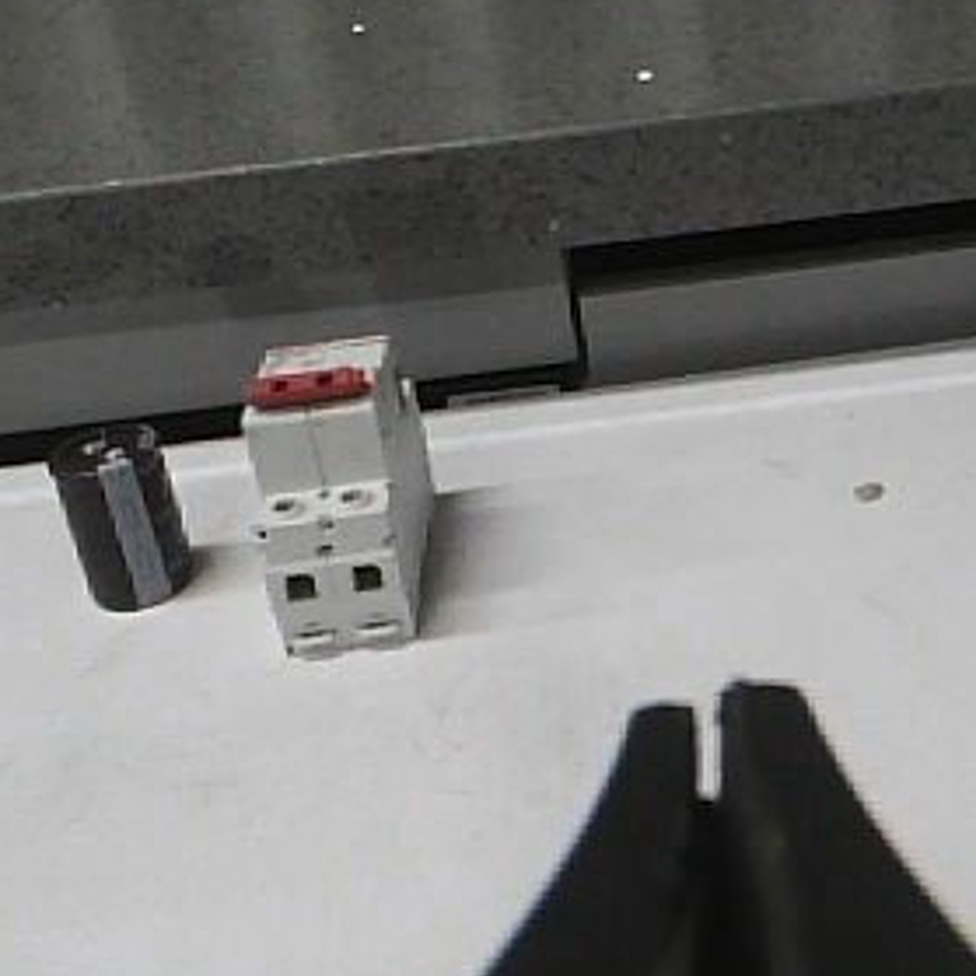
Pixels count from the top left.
the black cylinder size along longest axis: 5.0 cm
